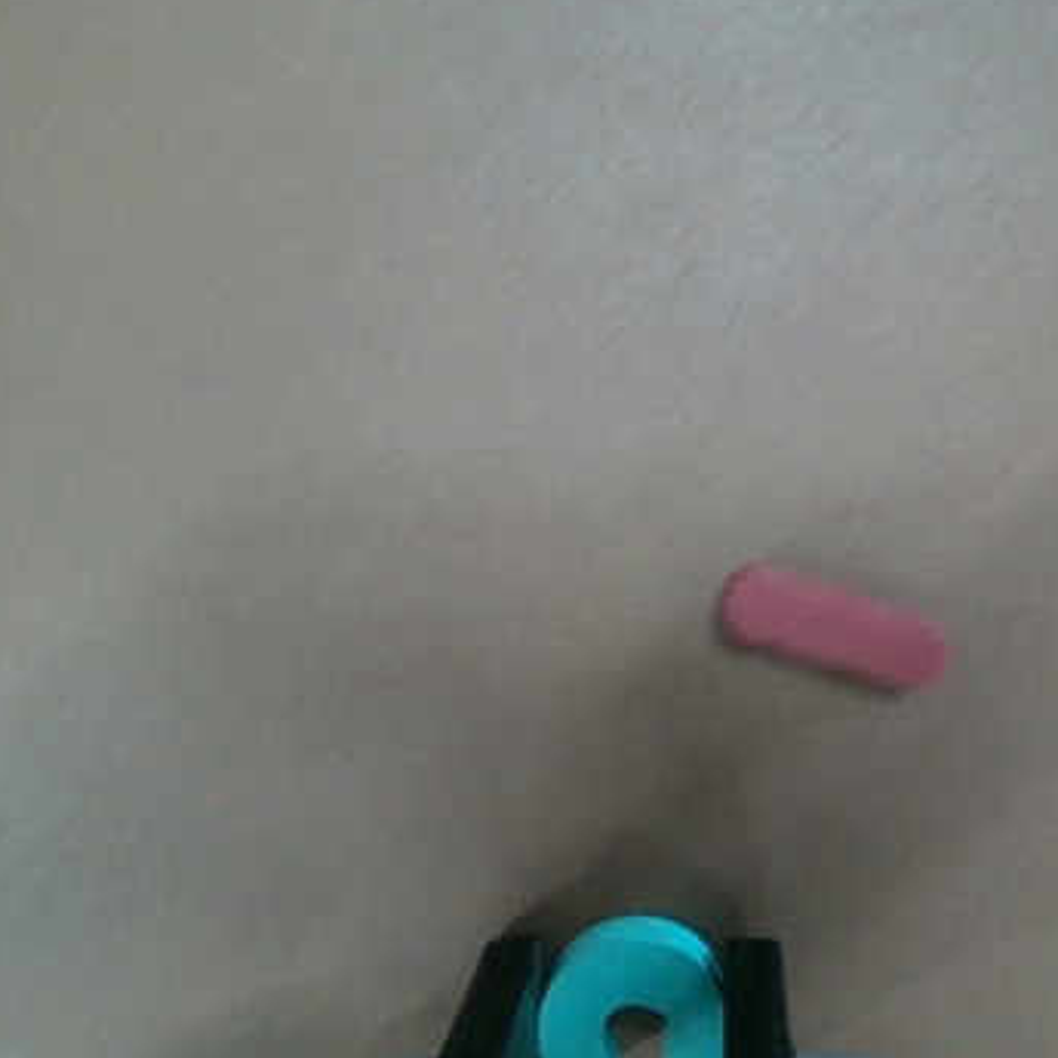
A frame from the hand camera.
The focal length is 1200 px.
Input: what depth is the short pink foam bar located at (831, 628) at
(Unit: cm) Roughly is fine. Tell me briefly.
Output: The camera is separated from the short pink foam bar located at (831, 628) by 15 cm.
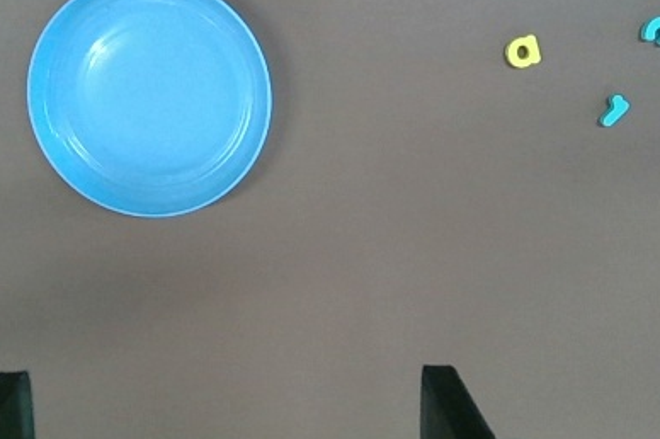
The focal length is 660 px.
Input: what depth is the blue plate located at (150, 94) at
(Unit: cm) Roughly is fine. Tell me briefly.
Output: The camera is separated from the blue plate located at (150, 94) by 55 cm.
